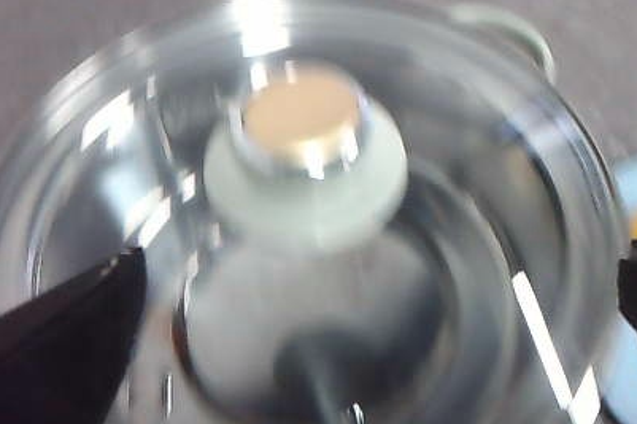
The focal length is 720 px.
[request] what sideways move puts the gripper in line with the knob at (305,154)?
[reply] left by 25 mm
[request] The knob at (305,154): still ahead of the fingertips after they advance 200 mm in the direction they face? (yes/no)
[reply] no
